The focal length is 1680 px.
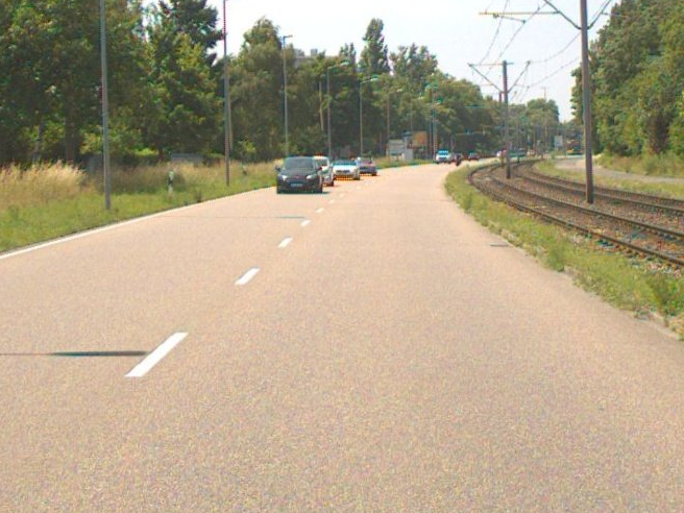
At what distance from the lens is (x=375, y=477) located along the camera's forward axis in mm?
8270

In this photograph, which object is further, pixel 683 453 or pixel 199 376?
pixel 199 376

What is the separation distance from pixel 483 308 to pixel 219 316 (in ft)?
9.22

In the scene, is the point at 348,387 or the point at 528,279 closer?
the point at 348,387

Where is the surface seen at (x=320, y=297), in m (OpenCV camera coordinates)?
(-0.23, 0.43, 18.65)

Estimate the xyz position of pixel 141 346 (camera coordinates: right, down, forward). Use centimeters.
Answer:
(-165, 70, 1397)

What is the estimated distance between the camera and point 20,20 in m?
63.5

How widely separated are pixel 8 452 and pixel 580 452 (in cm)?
301

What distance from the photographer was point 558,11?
54035 millimetres

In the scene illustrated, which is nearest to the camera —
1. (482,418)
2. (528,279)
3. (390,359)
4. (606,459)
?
(606,459)

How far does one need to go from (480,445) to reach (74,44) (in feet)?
185

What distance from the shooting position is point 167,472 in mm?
8349

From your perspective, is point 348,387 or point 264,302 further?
point 264,302

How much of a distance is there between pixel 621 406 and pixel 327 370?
2.62 m

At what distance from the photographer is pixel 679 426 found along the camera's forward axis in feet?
31.9

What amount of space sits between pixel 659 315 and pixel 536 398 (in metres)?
6.18

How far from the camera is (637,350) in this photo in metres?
13.5

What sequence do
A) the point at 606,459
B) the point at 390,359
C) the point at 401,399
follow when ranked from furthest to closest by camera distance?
1. the point at 390,359
2. the point at 401,399
3. the point at 606,459

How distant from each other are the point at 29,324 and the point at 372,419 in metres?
6.66

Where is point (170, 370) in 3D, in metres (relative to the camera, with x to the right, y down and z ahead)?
(-1.22, 0.77, 12.13)

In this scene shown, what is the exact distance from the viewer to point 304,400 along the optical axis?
10663 mm

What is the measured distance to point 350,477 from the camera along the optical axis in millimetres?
8192

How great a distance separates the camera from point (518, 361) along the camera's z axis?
12798 millimetres
